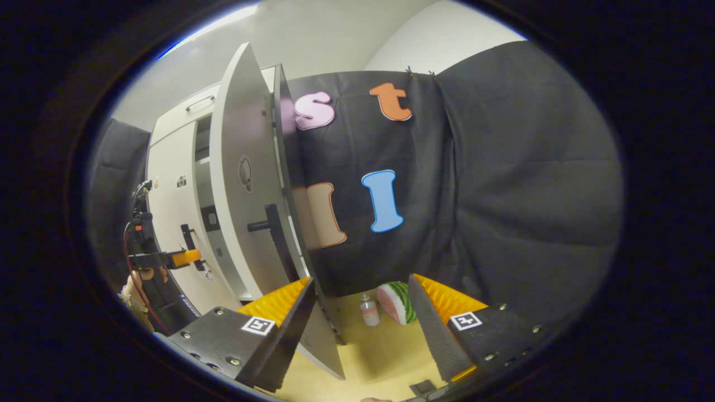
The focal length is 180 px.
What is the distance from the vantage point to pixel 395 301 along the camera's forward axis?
0.565m

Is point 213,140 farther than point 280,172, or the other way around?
point 280,172

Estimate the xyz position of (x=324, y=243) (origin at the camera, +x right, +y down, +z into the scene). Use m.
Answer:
(-0.149, 0.190, 0.756)

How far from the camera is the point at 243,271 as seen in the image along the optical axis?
12.7 cm

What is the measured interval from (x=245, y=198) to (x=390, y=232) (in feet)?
2.354

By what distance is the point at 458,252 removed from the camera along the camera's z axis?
2.764 feet

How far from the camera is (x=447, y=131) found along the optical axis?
73.8 cm

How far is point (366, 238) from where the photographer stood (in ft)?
2.611

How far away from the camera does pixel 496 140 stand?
50.4cm

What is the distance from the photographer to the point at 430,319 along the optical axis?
81mm

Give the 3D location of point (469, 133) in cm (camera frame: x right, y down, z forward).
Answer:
(48.7, -36.2, 61.9)

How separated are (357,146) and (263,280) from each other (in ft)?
2.338

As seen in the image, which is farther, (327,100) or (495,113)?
(327,100)

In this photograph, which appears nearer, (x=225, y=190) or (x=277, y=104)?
(x=225, y=190)

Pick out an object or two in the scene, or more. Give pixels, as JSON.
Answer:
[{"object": "wooden floor", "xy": [385, 357]}]

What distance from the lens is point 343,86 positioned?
0.725 m

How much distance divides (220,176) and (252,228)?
0.065 m

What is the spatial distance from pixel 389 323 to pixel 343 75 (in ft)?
4.446
